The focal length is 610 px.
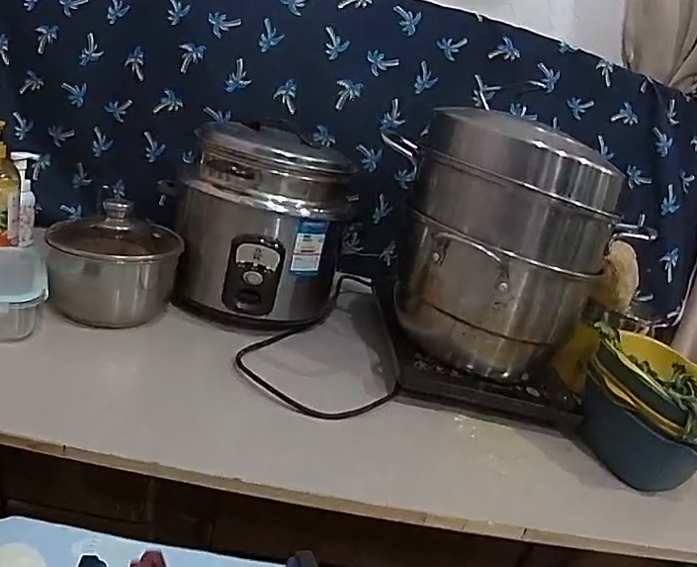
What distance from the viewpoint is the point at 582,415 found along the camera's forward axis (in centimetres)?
81.8

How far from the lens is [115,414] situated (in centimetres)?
58.4

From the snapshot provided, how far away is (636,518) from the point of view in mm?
671

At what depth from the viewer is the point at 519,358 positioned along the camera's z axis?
788 mm

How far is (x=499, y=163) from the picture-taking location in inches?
28.21

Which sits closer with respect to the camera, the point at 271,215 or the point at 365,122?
the point at 271,215

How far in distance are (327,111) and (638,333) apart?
0.614 meters

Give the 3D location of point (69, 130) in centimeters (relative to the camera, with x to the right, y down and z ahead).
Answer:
(-49.4, -30.4, 102.4)

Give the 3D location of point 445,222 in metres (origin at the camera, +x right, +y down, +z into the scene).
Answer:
(0.124, -0.079, 0.765)

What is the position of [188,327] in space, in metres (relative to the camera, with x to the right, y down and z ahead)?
(-0.221, 0.059, 0.821)

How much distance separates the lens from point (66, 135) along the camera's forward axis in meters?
1.027

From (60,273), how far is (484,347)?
55.9 cm

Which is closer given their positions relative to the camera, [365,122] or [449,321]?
[449,321]

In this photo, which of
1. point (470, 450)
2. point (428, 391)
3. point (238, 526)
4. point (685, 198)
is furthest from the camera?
point (685, 198)

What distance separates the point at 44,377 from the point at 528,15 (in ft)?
3.557

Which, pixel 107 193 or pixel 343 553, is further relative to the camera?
pixel 107 193

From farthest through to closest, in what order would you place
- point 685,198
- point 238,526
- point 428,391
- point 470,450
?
point 685,198 > point 428,391 > point 470,450 > point 238,526

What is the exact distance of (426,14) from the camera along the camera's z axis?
0.978 meters

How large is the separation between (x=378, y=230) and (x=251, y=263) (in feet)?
1.251

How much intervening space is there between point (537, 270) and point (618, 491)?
30.3 centimetres

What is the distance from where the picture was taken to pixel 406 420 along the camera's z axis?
737 millimetres

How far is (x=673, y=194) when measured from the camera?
102.5cm

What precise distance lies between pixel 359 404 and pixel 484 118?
0.390 meters
